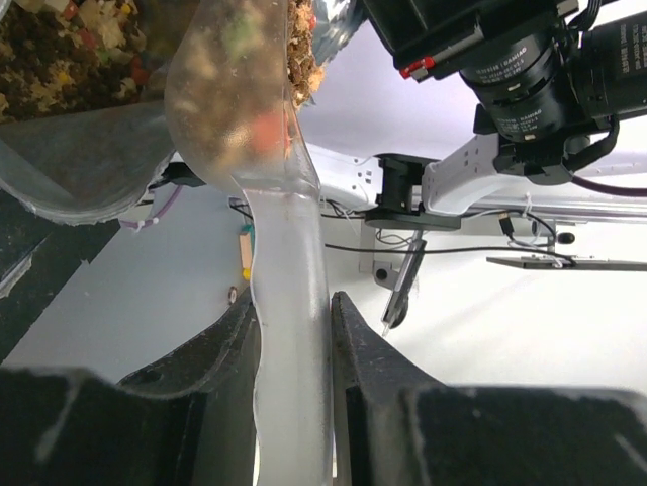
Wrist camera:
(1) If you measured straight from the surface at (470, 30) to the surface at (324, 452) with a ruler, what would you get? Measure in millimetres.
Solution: 218 millimeters
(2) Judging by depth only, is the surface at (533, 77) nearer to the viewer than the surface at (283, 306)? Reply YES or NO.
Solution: NO
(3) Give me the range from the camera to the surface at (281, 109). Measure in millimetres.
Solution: 125 millimeters
